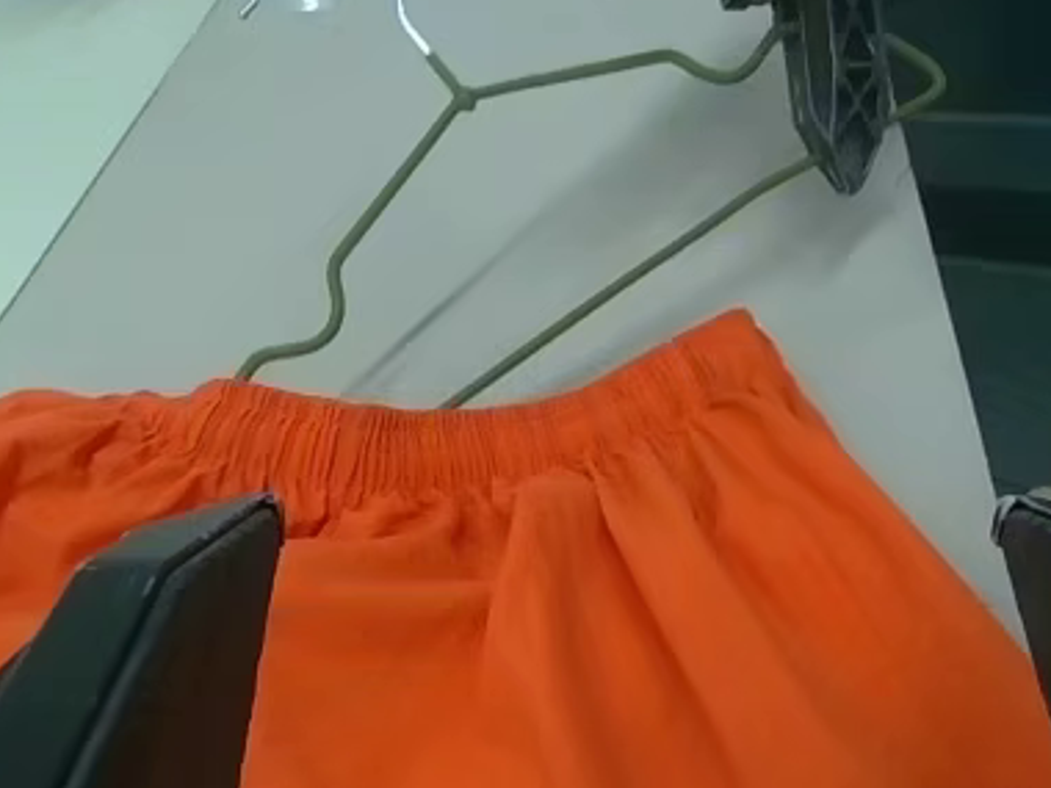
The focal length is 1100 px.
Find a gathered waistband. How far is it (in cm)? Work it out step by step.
Location: (283, 441)
Edges: (192, 455), (786, 373)
Size in pixels = √((786 − 192)² + (455 − 373)²) = 600 px
Physical size ≈ 18.4 cm
Depth = focal length × physical size ÷ size in pixels = 1100 × 18.4 ÷ 600 = 33.7 cm
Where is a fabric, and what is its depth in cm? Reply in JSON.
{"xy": [654, 767], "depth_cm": 25.6}
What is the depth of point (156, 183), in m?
0.535
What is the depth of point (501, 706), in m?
0.269
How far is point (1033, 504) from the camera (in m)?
0.100
